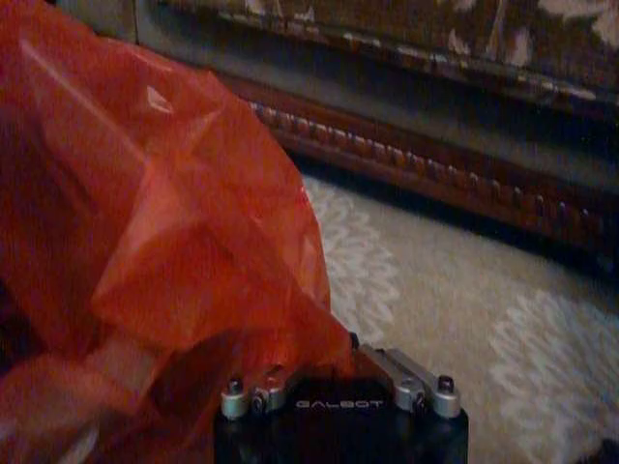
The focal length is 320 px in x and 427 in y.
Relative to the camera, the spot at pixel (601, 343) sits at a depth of 54.2 centimeters.
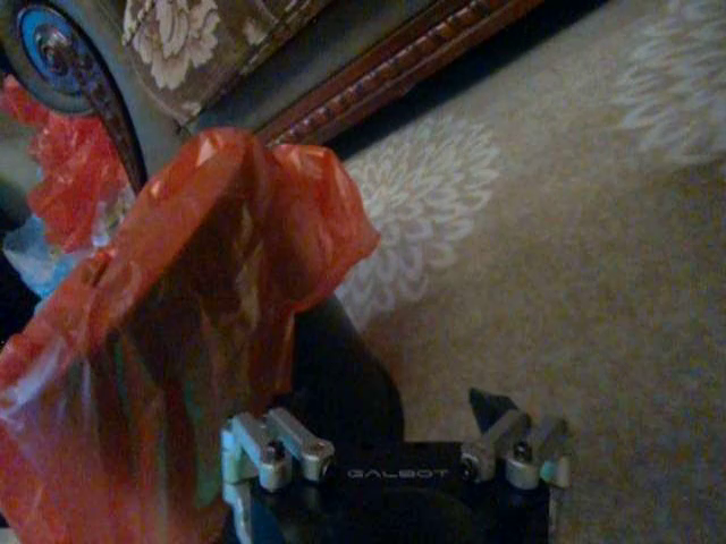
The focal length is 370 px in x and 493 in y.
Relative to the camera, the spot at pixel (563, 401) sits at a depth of 32.4 centimeters.
